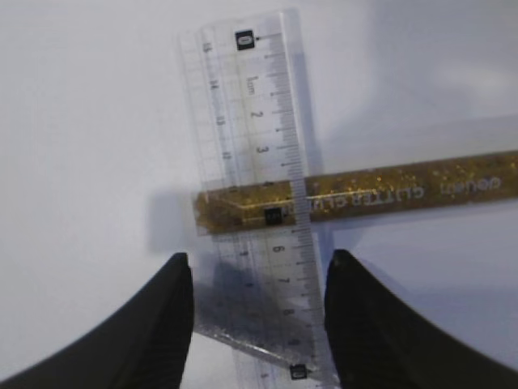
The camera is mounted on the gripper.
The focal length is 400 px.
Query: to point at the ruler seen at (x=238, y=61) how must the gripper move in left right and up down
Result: 0 inches to the left; 2 inches up.
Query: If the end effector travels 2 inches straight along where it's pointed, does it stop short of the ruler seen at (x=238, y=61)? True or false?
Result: False.
